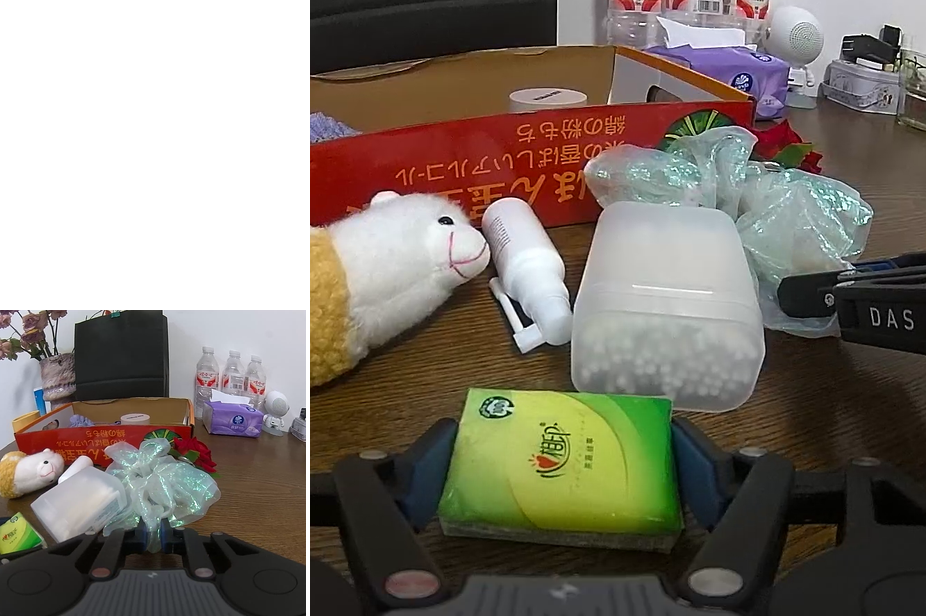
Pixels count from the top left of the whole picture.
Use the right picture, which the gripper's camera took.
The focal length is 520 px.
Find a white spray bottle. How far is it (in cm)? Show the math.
Location: (526, 265)
Edge pixels: (496, 278), (564, 267)
Span in pixels = √((564 − 496)² + (278 − 267)²) = 69 px
True span ≈ 3.0 cm
Distance = focal length × true span ÷ span in pixels = 520 × 3.0 ÷ 69 = 22.6 cm
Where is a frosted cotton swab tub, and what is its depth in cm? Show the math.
Location: (668, 304)
Edge pixels: (577, 300), (760, 314)
Span in pixels = √((760 − 577)² + (314 − 300)²) = 184 px
True span ≈ 6.3 cm
Distance = focal length × true span ÷ span in pixels = 520 × 6.3 ÷ 184 = 17.8 cm
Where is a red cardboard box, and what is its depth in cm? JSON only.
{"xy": [460, 165], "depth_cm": 25.1}
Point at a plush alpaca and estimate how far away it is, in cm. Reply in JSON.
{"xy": [321, 290], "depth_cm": 16.6}
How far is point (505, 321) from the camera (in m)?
0.224
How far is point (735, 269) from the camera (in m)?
0.183
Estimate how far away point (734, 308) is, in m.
0.167
